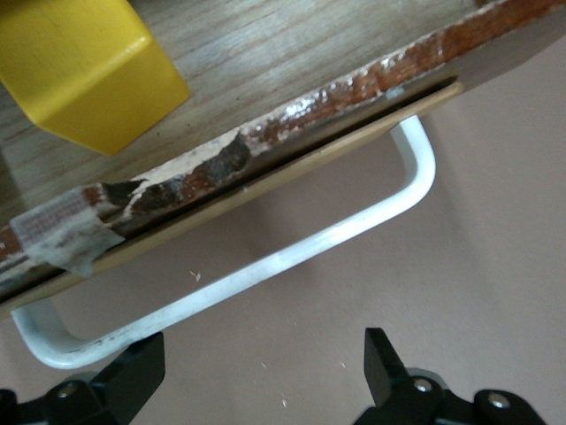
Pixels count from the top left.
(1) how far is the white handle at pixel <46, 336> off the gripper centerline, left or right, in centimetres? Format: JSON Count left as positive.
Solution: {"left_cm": 8.3}
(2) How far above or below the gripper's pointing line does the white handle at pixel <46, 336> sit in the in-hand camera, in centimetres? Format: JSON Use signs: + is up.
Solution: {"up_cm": 1.8}
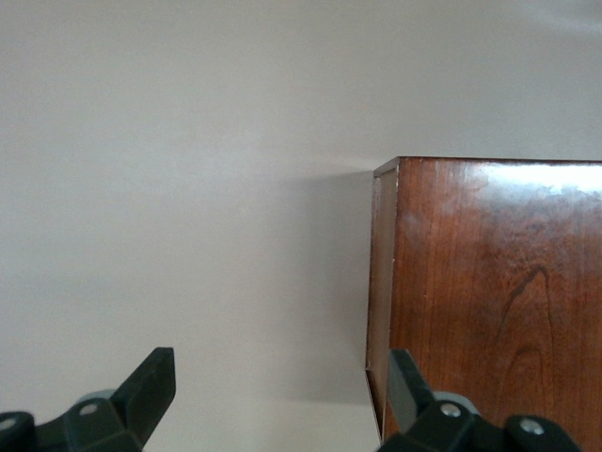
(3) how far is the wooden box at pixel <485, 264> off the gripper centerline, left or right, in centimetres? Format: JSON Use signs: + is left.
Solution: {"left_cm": -20.7}
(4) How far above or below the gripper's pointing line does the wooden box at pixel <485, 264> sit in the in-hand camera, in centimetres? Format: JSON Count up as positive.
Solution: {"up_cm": 0.5}
